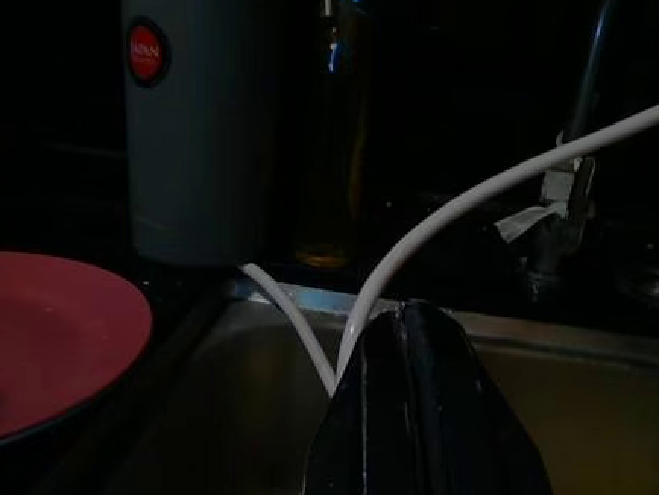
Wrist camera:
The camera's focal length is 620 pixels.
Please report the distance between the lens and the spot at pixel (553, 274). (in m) 0.514 m
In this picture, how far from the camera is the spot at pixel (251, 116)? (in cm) 45.5 cm
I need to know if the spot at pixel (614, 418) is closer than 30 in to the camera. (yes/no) yes
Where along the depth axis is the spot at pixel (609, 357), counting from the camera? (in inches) 18.3 in
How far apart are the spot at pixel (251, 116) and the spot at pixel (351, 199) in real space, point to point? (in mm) 108 mm
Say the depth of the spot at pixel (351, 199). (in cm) 50.7 cm
